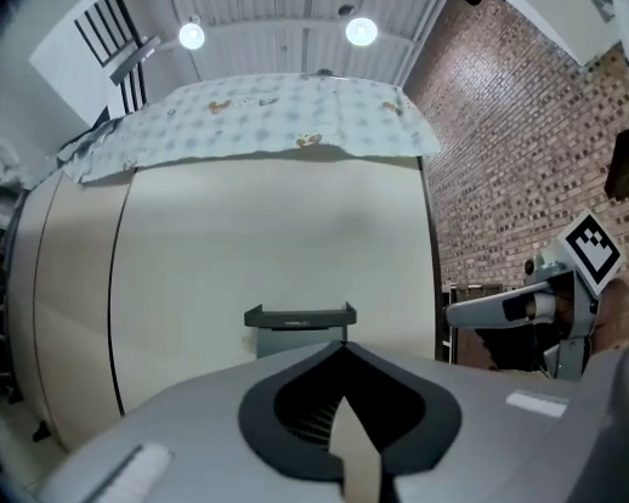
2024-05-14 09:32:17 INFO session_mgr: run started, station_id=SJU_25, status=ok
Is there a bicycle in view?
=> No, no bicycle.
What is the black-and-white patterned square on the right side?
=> A fiducial marker tag
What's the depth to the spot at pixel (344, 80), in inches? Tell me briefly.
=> Roughly 20.6 inches from the viewpoint.
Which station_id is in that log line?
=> The station_id is SJU_25.
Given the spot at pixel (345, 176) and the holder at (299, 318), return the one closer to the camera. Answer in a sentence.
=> The holder at (299, 318) is nearer.
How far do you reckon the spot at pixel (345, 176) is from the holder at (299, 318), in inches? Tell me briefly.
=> roughly 13.8 inches
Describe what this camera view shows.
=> A wide-angle view past a grey gripper toward a large cream panel with a pale checked cloth along its top, a brick wall on the right and ceiling lights above.
